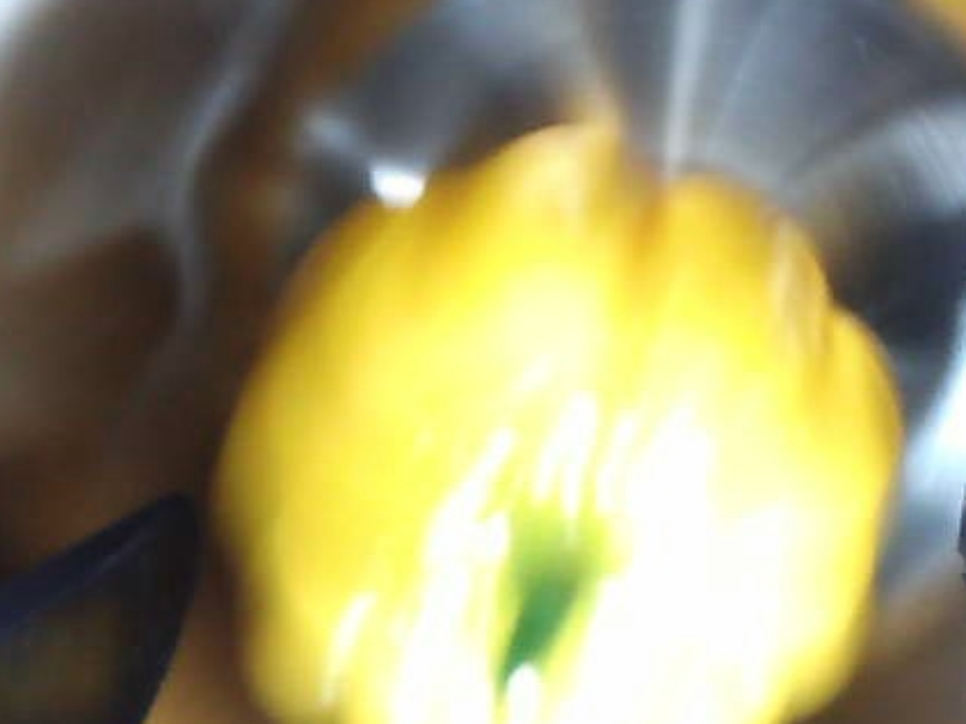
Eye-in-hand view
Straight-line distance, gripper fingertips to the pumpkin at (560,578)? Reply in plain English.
It measures 0.7 inches.
